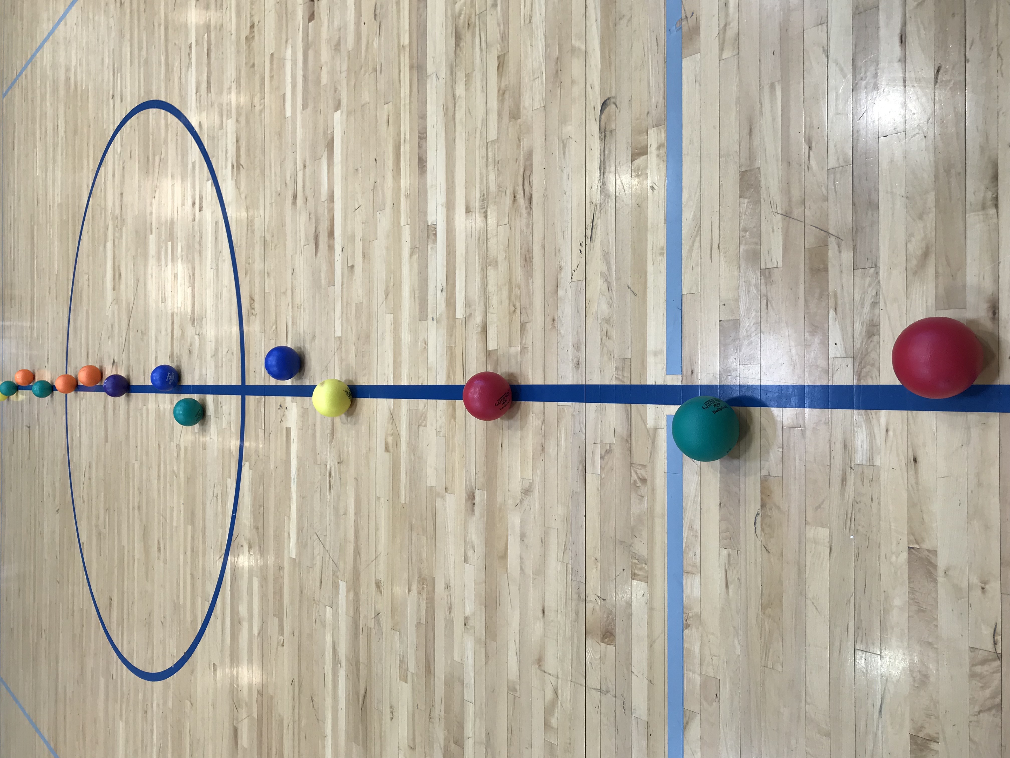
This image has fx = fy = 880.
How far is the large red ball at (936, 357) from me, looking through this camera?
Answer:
2.04m
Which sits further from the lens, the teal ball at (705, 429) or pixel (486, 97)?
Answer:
Pixel (486, 97)
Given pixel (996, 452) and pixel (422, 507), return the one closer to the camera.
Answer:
Pixel (996, 452)
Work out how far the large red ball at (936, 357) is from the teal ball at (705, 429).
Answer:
0.60m
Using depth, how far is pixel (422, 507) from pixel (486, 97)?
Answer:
1.54m
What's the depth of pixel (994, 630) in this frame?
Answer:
2.10m
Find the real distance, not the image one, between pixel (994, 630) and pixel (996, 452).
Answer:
0.42m
